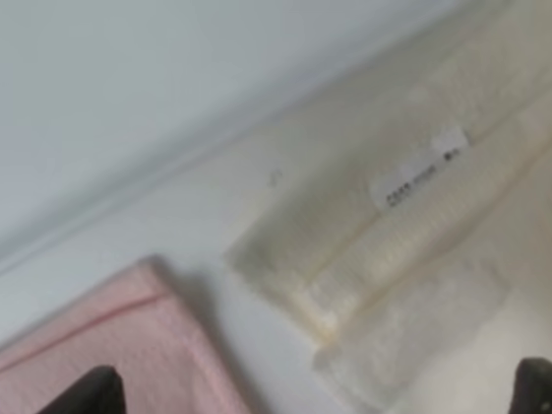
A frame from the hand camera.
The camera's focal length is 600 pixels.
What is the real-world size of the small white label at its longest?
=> 2.9 centimetres
